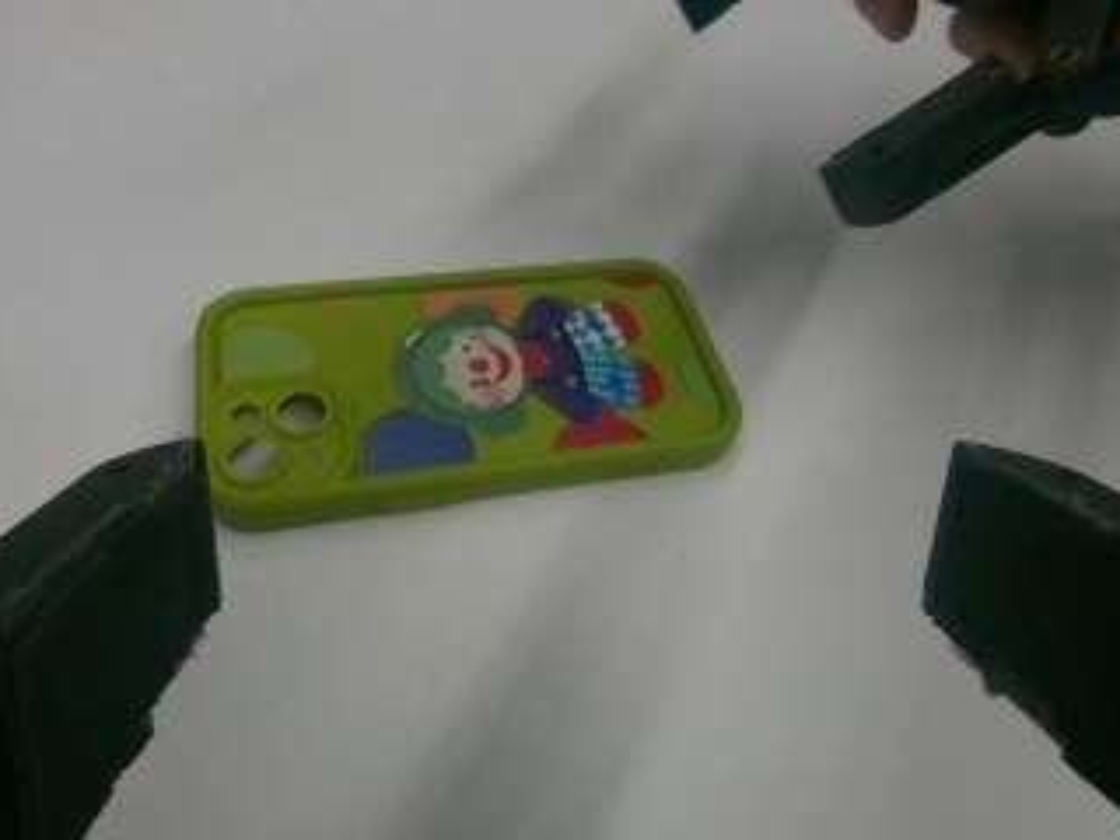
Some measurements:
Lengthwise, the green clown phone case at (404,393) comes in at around 148 mm.
